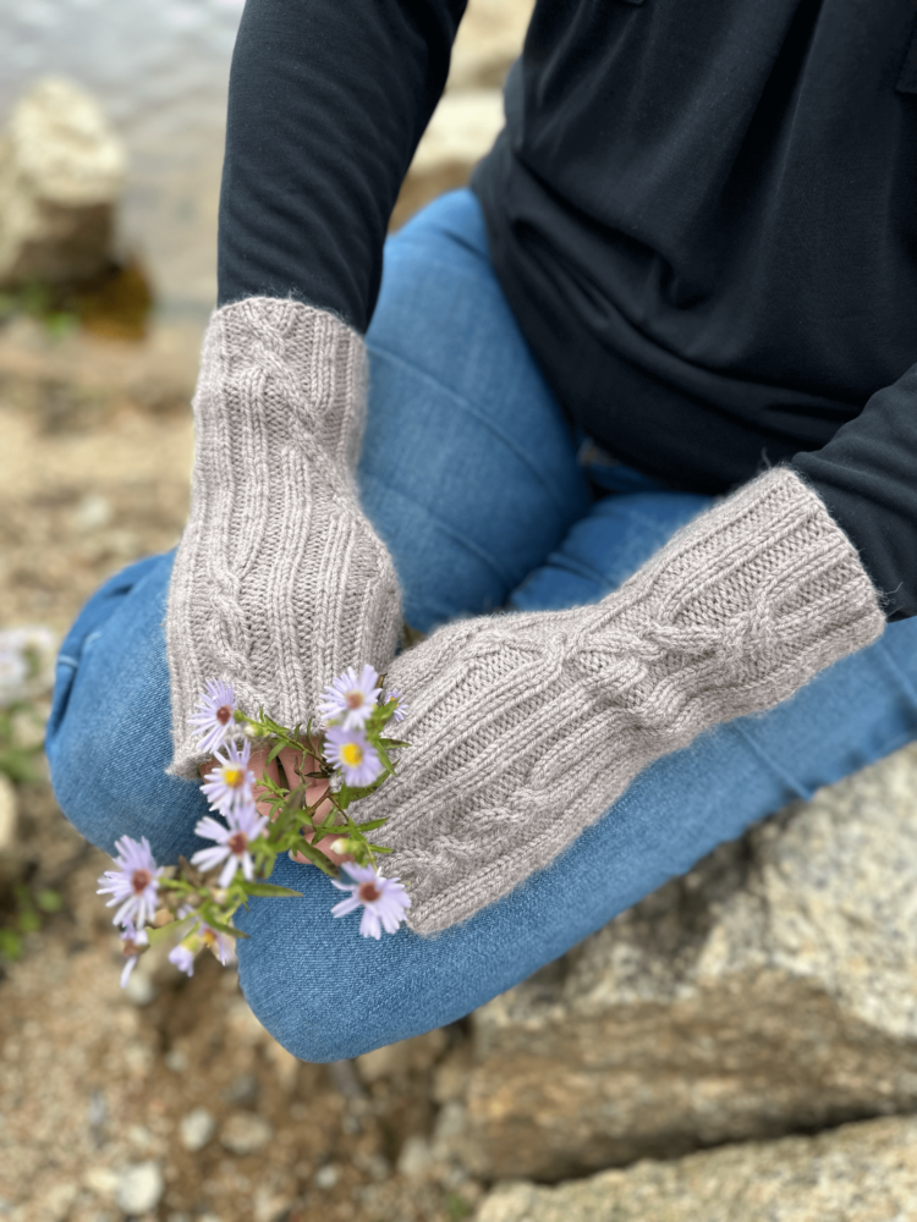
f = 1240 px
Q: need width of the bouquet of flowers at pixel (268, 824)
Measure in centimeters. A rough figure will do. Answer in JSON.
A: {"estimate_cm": 10}
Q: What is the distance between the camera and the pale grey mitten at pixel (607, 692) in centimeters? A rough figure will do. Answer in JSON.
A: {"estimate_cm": 50}
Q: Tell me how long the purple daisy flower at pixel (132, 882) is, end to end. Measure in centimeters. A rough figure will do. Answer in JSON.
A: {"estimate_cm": 3}
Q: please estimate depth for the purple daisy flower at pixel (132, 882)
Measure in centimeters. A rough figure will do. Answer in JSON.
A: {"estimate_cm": 40}
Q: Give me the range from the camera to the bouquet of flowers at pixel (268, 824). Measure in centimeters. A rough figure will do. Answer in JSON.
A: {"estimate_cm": 42}
